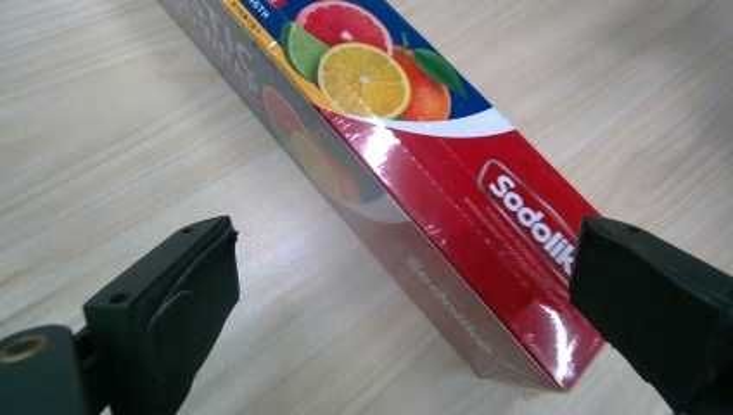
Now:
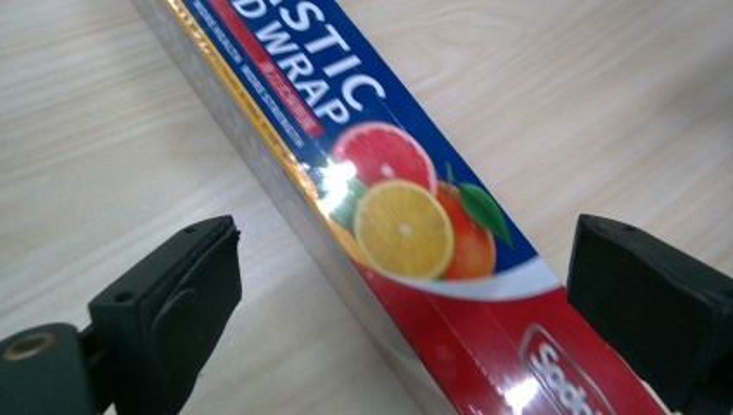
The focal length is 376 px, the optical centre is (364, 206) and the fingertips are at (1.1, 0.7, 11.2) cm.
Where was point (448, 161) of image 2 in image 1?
[404, 32]
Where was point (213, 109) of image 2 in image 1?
[193, 31]
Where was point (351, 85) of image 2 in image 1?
out of view
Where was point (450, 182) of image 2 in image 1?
[405, 47]
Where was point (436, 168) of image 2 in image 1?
[392, 36]
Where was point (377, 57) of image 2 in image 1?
out of view
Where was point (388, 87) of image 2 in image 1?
out of view
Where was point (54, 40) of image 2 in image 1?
out of view
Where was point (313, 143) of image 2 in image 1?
[277, 12]
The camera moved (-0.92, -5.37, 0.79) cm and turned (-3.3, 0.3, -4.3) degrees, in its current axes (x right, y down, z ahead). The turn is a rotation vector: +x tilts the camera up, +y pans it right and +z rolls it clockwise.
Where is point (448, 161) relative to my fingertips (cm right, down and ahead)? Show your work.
Match in image 1: (404, 32)
Lens distortion: small
Corrected for the turn = (404, 32) rotated by (3.3, -0.3, 4.3) degrees = (417, 9)
Shift in y = 9 − 161 = -152 px
Pixels from centre = 9 − 206 = -197 px
Depth = (focal length × move down − pixels from centre × move ahead) ÷ shift = (376 × (-5.37) − (-197) × 0.79) ÷ (-152) = (-2019.12 − (-155.63)) ÷ (-152) = -1863.49 ÷ (-152) = 12.3 cm
Right of the camera = (x − centre x) × depth ÷ focal length = (448 − 364) × 12.3 ÷ 376 = 2.7 cm
Down from the camera = (y − centre y) × depth ÷ focal length = (161 − 206) × 12.3 ÷ 376 = -1.5 cm
From the fingertips = (right, down, depth) − fingertips = (2.7, -1.5, 12.3) − (1.1, 0.7, 11.2) = (1.6, -2.2, 1.1) cm
If I closed now, would that point be between the fingertips? no
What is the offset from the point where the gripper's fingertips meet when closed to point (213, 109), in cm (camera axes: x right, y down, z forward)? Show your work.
Match in image 1: (193, 31)
Lens distortion: small
Corrected for the turn = (193, 31) rotated by (3.3, -0.3, 4.3) degrees = (200, -10)
Shift in y = -10 − 109 = -119 px
Pixels from centre = -10 − 206 = -216 px
Depth = (focal length × move down − pixels from centre × move ahead) ÷ shift = (376 × (-5.37) − (-216) × 0.79) ÷ (-119) = (-2019.12 − (-170.64)) ÷ (-119) = -1848.48 ÷ (-119) = 15.5 cm
Right of the camera = (x − centre x) × depth ÷ focal length = (213 − 364) × 15.5 ÷ 376 = -6.2 cm
Down from the camera = (y − centre y) × depth ÷ focal length = (109 − 206) × 15.5 ÷ 376 = -4.0 cm
From the fingertips = (right, down, depth) − fingertips = (-6.2, -4.0, 15.5) − (1.1, 0.7, 11.2) = (-7.3, -4.7, 4.3) cm
If I closed now, would that point be between the fingertips? no
